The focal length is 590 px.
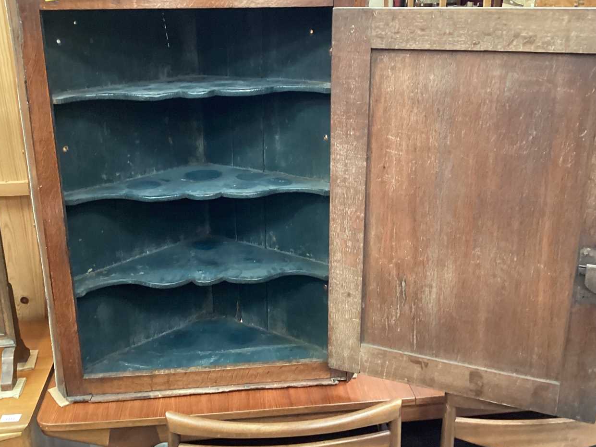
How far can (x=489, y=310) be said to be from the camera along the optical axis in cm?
122

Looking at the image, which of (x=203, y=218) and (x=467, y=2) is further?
(x=467, y=2)

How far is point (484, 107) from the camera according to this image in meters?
1.11

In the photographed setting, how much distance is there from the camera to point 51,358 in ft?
5.49

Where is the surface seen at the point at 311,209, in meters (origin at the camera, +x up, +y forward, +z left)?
(0.04, 1.60, -0.04)

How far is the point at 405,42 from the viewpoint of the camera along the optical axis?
1113 millimetres

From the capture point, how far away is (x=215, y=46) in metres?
1.71

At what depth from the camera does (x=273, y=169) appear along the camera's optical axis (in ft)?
5.48

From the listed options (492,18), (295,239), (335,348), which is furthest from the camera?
(295,239)

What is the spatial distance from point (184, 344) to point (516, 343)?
36.1 inches

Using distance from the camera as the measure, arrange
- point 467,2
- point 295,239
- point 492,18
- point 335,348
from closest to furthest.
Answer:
1. point 492,18
2. point 335,348
3. point 295,239
4. point 467,2

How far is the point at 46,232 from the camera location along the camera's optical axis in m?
1.33

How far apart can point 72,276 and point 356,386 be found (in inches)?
29.9

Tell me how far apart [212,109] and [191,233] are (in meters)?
0.40

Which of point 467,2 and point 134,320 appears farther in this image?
point 467,2

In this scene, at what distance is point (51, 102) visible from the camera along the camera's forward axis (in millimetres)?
1263

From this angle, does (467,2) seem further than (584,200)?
Yes

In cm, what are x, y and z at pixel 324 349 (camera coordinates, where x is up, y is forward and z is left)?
(-35, 163, -7)

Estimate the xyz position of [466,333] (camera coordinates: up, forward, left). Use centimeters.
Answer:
(-23, 125, -35)

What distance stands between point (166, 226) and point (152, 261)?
157 mm

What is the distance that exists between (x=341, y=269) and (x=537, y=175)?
17.5 inches

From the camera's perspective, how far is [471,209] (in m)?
1.17

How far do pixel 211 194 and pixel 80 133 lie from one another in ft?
1.21
